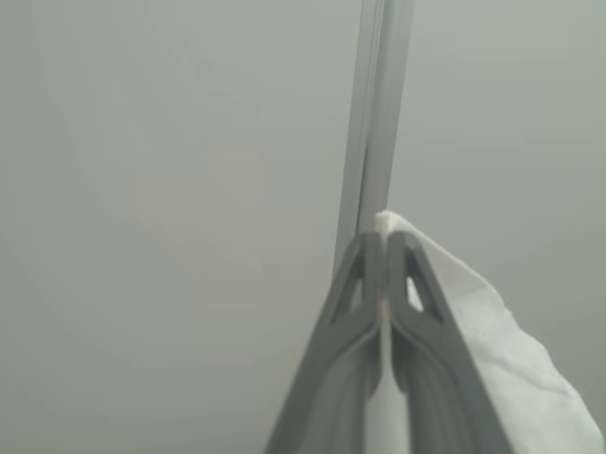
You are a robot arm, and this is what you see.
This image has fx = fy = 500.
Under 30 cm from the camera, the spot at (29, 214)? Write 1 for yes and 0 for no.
0

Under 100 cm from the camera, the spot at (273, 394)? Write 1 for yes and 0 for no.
1

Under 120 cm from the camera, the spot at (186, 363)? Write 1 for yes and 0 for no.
1

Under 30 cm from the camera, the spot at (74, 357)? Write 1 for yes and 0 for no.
0

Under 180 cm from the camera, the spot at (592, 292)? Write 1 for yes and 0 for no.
1

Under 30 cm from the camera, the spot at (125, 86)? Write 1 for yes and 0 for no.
0

